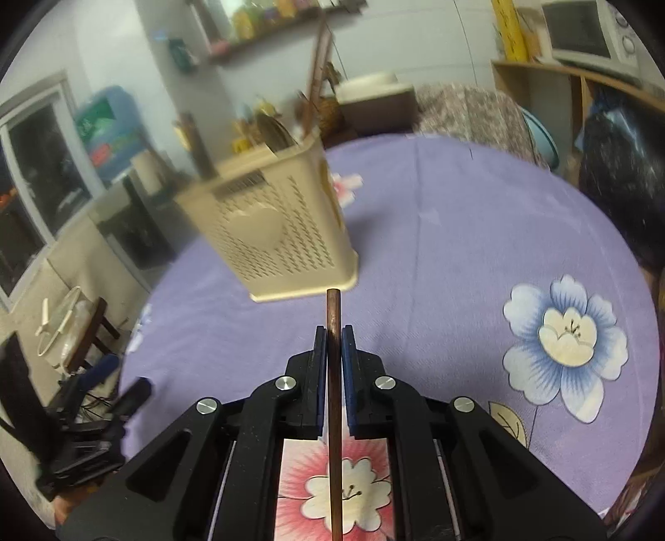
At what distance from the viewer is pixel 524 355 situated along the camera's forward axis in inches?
6.12

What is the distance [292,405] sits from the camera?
0.230ft

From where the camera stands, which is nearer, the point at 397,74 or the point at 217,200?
the point at 217,200

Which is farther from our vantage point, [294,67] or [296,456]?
[294,67]

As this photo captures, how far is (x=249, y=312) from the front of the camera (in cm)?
29.4

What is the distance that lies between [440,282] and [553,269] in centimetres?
13.1

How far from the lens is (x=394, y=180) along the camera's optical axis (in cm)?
41.1

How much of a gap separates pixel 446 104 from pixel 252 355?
78.5cm

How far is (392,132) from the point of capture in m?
0.67

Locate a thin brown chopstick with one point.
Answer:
(333, 375)

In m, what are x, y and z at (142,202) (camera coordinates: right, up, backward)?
(-0.717, 0.248, -0.742)

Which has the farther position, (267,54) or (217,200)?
(267,54)

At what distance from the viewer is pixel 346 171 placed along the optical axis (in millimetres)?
500

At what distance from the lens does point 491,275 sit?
0.22 metres

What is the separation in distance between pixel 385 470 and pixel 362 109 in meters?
0.76

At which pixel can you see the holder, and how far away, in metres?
(283, 225), 0.218 metres

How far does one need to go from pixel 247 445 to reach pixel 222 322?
0.28 meters

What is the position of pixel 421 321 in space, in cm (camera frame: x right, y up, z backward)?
(7.9, -4.8, -21.6)

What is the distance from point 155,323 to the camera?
1.129 ft
